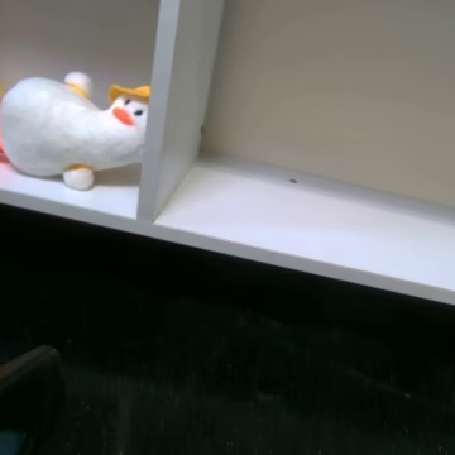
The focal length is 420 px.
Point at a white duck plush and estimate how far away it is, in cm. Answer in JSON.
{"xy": [62, 138], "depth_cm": 31.0}
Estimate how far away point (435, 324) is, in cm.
43.1
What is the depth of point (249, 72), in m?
0.437
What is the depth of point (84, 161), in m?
0.322
